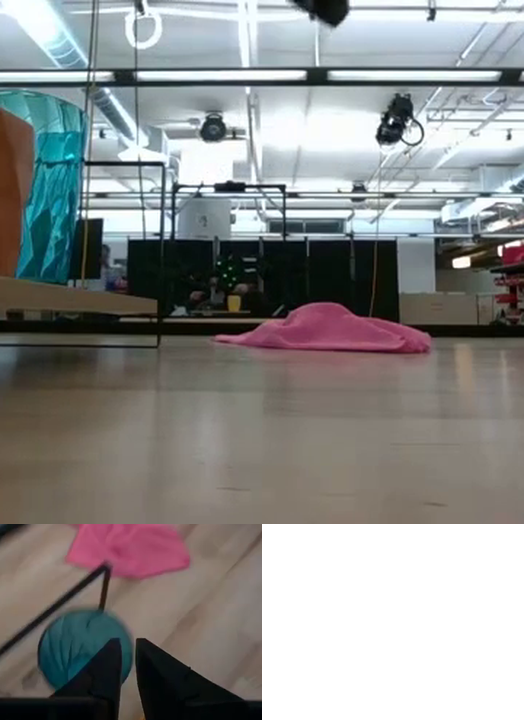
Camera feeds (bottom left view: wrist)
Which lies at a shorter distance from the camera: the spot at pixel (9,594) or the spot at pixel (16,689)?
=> The nearer one is the spot at pixel (16,689).
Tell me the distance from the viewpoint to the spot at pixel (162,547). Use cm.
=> Roughly 53.5 cm from the viewpoint.
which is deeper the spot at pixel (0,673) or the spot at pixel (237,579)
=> the spot at pixel (237,579)
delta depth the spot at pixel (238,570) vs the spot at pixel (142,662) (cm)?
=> Just about 47.2 cm.
